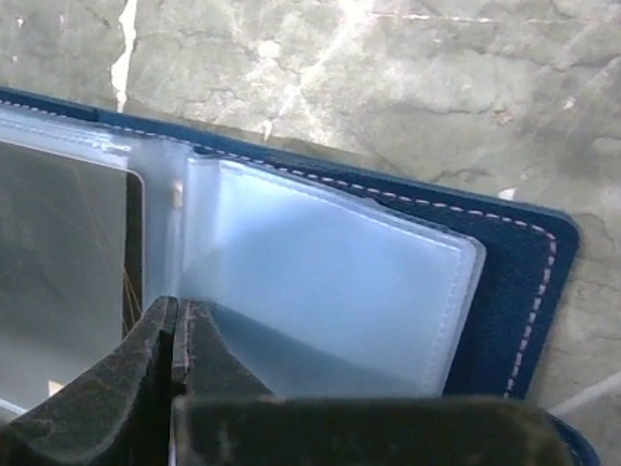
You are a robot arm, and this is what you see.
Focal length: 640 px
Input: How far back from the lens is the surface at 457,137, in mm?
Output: 118mm
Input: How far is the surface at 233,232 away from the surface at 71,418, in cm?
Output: 6.5cm
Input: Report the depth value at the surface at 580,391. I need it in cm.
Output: 12.9cm
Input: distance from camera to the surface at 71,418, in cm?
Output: 7.7cm
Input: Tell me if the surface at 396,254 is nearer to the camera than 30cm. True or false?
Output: true
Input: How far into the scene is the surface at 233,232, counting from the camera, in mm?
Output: 136mm
